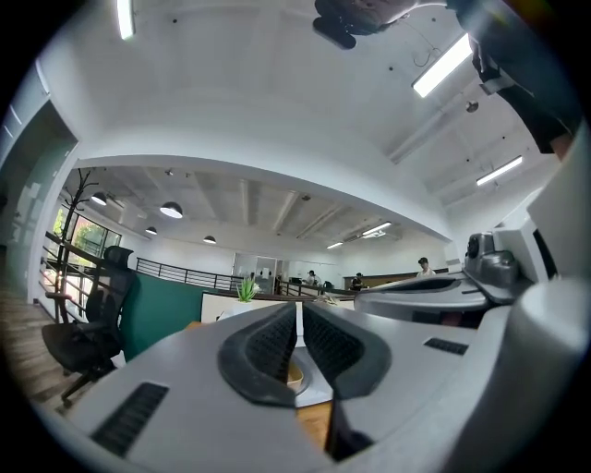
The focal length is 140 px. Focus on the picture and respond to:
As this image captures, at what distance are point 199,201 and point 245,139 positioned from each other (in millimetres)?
4119

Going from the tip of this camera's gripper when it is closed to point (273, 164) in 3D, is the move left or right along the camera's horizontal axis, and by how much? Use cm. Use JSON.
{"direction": "left", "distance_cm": 23.5}

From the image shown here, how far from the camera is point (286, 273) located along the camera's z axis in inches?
223.16

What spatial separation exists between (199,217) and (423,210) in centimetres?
750.1

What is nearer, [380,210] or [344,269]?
[380,210]

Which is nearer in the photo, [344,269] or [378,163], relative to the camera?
[378,163]

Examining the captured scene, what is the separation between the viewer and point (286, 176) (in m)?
1.35

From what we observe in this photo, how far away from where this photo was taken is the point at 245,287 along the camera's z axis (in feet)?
1.26

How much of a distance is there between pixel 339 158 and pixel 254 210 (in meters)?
3.83

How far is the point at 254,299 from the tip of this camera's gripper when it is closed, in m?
0.88

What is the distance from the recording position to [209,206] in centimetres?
460.4

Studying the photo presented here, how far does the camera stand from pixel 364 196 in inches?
63.94

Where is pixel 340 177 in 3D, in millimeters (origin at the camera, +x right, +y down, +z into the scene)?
(538, -712, 1583)

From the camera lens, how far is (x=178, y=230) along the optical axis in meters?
4.82

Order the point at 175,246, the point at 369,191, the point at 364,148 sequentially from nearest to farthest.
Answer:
the point at 369,191 → the point at 364,148 → the point at 175,246

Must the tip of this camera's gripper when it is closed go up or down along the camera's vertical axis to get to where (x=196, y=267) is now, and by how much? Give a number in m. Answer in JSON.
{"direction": "down", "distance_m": 1.237}

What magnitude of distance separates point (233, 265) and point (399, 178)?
611.0 centimetres

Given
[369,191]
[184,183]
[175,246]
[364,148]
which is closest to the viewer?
[369,191]

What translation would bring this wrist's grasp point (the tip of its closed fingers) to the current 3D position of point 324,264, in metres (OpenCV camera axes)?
(1.311, 1.272, 6.189)

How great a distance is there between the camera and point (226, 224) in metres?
5.60

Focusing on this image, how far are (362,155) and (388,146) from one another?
2.931ft

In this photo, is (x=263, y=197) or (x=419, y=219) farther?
(x=263, y=197)

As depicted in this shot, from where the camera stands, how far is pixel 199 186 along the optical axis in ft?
11.59

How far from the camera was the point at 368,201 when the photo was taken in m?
1.63

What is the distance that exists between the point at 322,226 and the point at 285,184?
414.8cm

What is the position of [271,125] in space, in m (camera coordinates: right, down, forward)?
(-0.325, -1.445, 1.517)

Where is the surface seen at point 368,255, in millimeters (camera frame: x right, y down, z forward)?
(3070, 816, 5457)
